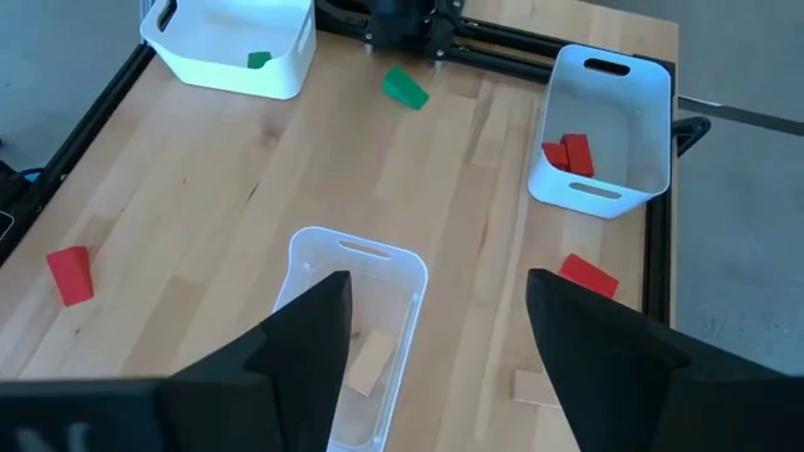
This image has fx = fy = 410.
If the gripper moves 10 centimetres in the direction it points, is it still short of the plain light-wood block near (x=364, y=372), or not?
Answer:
yes
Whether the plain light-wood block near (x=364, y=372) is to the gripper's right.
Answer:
no
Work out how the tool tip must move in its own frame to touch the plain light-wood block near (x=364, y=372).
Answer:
left: 4.8 centimetres, down: 22.9 centimetres and forward: 23.7 centimetres
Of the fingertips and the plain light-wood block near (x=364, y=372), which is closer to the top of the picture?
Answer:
the fingertips
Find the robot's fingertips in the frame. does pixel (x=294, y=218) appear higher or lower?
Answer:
higher
